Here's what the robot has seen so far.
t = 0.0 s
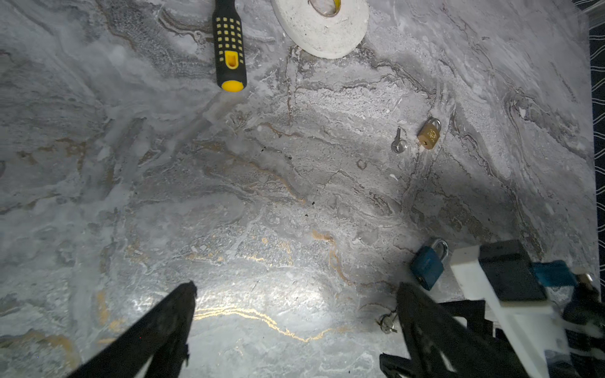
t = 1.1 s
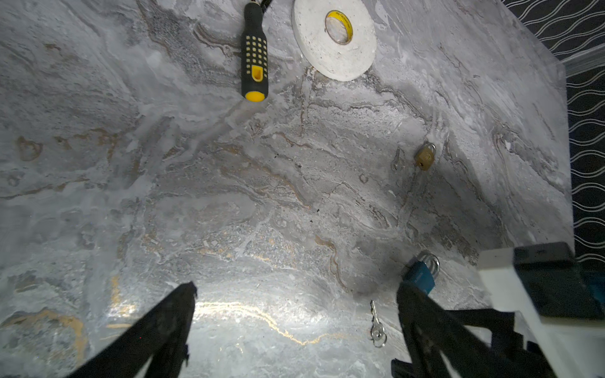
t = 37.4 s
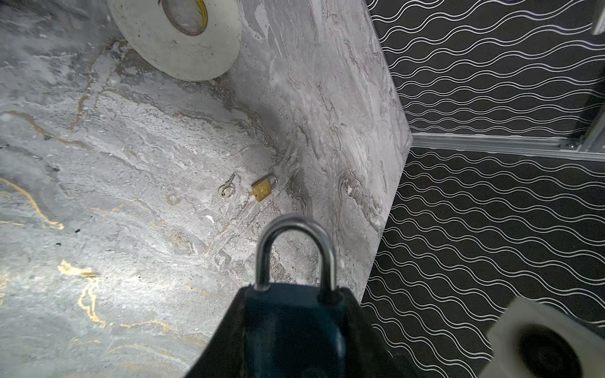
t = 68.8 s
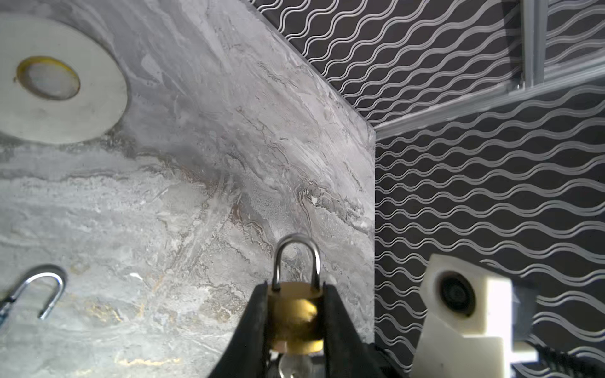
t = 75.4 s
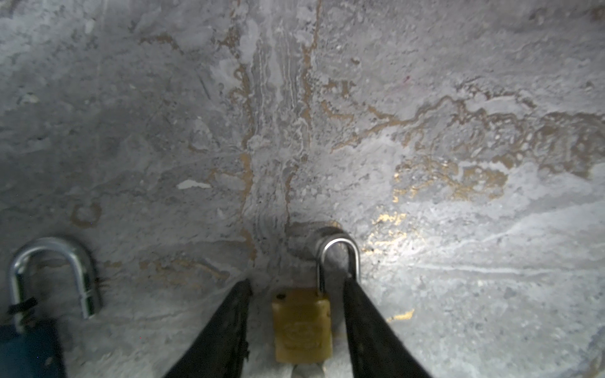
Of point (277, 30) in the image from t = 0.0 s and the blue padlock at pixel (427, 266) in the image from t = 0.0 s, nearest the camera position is point (277, 30) in the image from t = 0.0 s.
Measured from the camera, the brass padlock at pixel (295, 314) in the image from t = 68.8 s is 73 millimetres away.
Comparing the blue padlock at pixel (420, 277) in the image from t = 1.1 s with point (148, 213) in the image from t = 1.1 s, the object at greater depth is the blue padlock at pixel (420, 277) in the image from t = 1.1 s.
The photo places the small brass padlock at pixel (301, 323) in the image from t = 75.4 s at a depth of 90 millimetres.
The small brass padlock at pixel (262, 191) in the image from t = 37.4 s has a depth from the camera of 303 millimetres.
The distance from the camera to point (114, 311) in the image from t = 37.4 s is 210 millimetres.
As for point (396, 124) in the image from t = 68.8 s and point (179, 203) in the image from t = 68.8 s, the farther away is point (396, 124) in the image from t = 68.8 s.
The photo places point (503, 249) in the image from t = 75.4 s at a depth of 95 millimetres.
